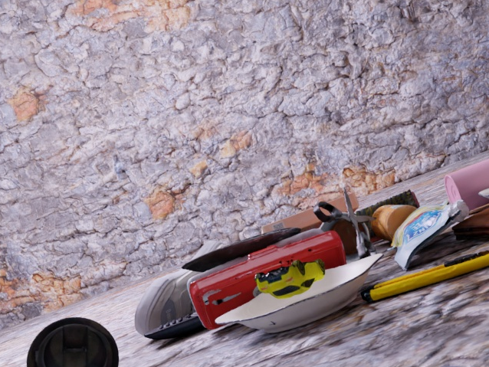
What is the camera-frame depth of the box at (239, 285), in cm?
91.5
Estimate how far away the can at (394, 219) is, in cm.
107.9
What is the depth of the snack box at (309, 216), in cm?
113.3
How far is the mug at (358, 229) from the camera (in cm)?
110.5
